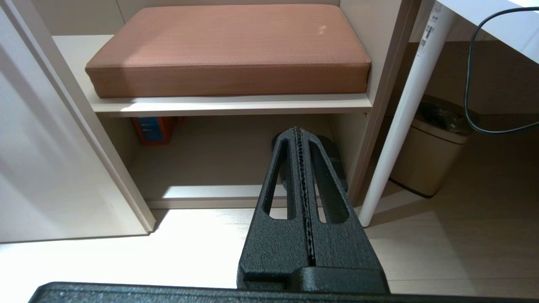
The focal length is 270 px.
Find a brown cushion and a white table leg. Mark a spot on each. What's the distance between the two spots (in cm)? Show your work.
Brown cushion: at (278, 49), depth ≈ 67.0 cm
White table leg: at (440, 19), depth ≈ 44.2 cm
Gap across the image ≈ 26.4 cm
Depth gap = 67.0 − 44.2 = 22.8 cm
Total distance = √(gap across the image² + depth gap²) = √(26.4² + 22.8²) = 34.9 cm
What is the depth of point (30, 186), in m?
0.686
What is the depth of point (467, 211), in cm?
91.1
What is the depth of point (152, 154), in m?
1.036
